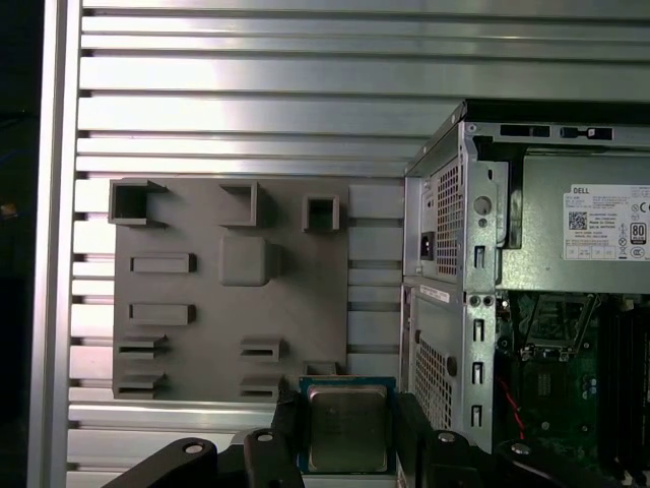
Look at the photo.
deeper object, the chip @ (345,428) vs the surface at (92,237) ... The surface at (92,237).
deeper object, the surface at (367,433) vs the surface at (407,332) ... The surface at (407,332).
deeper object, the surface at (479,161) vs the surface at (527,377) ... The surface at (527,377).
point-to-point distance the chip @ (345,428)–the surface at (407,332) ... 20.3 centimeters.
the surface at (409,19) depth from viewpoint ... 38.8 centimeters.
